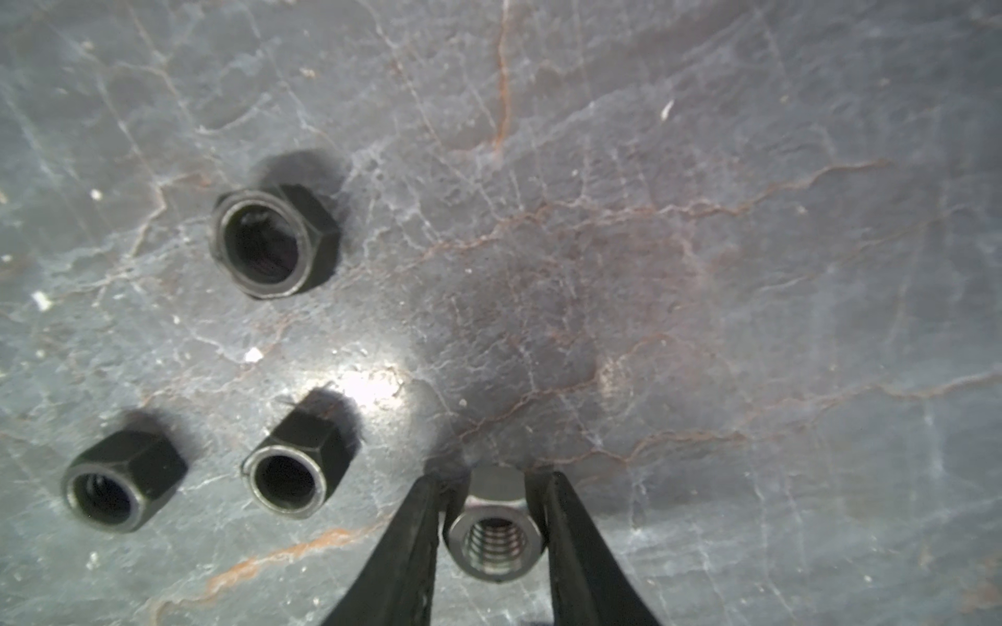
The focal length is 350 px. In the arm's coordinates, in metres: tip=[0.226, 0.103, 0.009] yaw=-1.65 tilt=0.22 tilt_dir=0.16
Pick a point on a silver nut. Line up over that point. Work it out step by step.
Silver nut: pixel (497, 536)
Going straight down, the gripper lands at: (488, 499)
Offset right in the image ≈ 0.003 m
Offset up in the image ≈ -0.010 m
Image right, in the arm's axes = (cos(yaw), sin(yaw)) = (cos(-1.65), sin(-1.65)) = (-0.079, -0.997)
Image up, in the arm's axes = (-sin(yaw), cos(yaw)) = (0.997, -0.079)
Move = offset right × image right + offset up × image up = 0.003 × (-0.079, -0.997) + (-0.010) × (0.997, -0.079) = (-0.010, -0.002) m
Goal = tip + move = (0.226, 0.103) + (-0.010, -0.002) = (0.216, 0.101) m
Length of the move = √((-0.010)² + (-0.002)²) = 0.010 m
Already lined up (within 0.02 m)? 0.010 < 0.02, so yes
